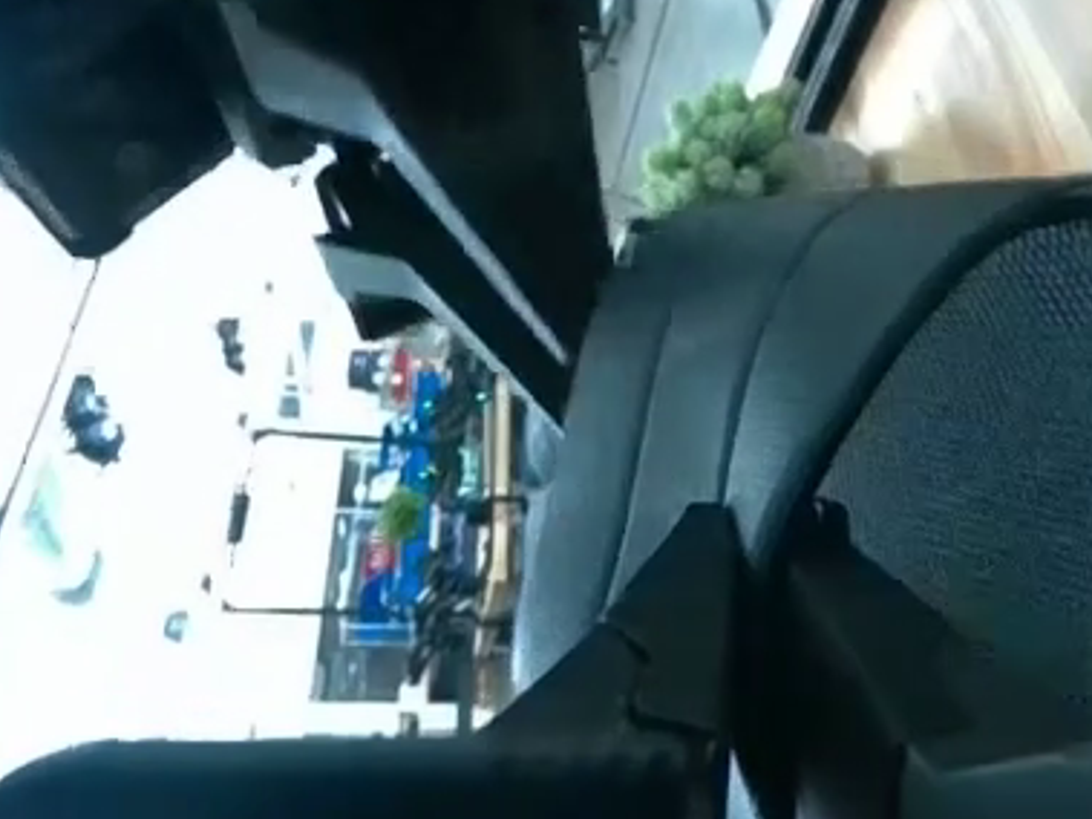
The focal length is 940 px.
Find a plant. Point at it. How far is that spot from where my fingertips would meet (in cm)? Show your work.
Where the fingertips would meet: at (764, 554), depth ≈ 11.0 cm
Plant: at (713, 162), depth ≈ 57.8 cm
Forward = object depth - fingertip depth = 57.8 - 11.0 = 46.8 cm
Right of the fingertips ≈ 1.2 cm
Down from the fingertips ≈ -16.0 cm
Distance = √(forward² + right² + down²) = √(46.8² + 1.2² + (-16.0)²) = 49.5 cm
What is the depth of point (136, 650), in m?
3.731
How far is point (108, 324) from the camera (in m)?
3.983
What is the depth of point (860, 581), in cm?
8.3
